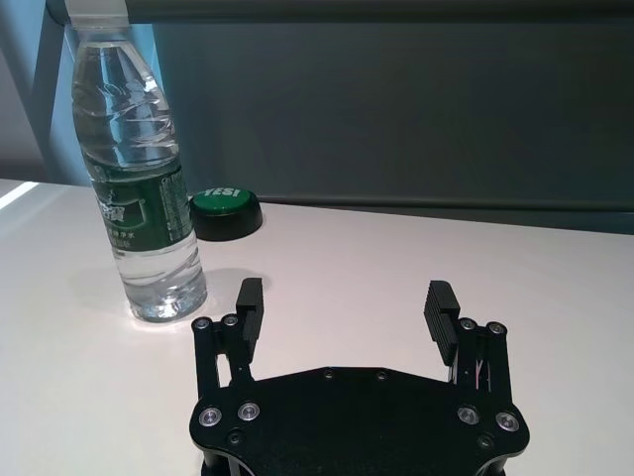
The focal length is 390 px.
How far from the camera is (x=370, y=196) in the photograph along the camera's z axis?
82.3 centimetres

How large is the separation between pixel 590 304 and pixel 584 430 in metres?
0.14

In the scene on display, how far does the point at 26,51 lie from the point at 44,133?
0.12m

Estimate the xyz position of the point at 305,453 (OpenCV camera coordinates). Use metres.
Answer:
(-0.003, 0.050, 0.091)

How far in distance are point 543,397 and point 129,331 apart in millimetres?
300

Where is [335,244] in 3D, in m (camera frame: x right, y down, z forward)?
(0.017, 0.002, 0.419)

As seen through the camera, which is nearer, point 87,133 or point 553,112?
point 87,133

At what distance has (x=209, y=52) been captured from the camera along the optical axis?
891 mm

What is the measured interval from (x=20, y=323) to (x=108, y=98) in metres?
0.21

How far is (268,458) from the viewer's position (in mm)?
90

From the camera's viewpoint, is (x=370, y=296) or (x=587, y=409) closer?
(x=587, y=409)

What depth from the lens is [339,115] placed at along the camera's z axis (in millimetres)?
934

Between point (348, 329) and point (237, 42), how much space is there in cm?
79.3

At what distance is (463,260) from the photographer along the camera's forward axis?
0.39 metres

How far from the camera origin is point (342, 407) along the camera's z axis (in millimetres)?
102

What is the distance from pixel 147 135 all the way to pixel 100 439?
7.26 inches

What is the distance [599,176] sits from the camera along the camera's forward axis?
0.93 m

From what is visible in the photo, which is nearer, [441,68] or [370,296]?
[370,296]

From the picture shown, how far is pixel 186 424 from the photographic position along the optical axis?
233mm

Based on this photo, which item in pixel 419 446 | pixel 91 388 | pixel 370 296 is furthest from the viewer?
pixel 370 296

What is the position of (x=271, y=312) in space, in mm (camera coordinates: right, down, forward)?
(-39, 58, 323)

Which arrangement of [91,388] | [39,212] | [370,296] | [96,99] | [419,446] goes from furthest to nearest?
[39,212] > [370,296] > [91,388] > [96,99] > [419,446]

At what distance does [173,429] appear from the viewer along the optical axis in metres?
0.23
